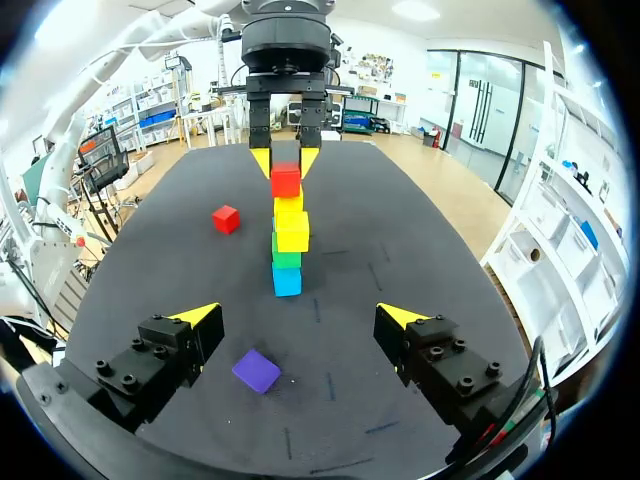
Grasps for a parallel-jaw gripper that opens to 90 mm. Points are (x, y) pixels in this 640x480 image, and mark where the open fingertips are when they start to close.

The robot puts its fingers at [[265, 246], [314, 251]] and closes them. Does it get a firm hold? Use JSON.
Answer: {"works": true}

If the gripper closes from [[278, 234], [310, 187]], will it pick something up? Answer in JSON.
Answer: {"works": true}

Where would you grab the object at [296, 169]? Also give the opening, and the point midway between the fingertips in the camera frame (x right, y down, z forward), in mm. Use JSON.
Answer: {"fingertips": [[255, 190], [321, 190]], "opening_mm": 74, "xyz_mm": [-21, -48, 231]}

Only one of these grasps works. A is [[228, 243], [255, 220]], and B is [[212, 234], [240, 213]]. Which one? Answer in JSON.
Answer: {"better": "B", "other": "misses"}

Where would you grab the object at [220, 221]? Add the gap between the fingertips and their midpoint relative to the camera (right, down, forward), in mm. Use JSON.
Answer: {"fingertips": [[212, 236], [242, 212]], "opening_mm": 71, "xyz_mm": [-128, -16, 328]}

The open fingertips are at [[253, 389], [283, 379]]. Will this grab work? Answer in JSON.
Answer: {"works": false, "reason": "too_narrow"}

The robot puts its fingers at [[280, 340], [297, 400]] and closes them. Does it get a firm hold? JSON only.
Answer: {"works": false, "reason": "slips"}

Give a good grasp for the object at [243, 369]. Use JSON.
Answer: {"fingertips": [[239, 357], [284, 392]]}

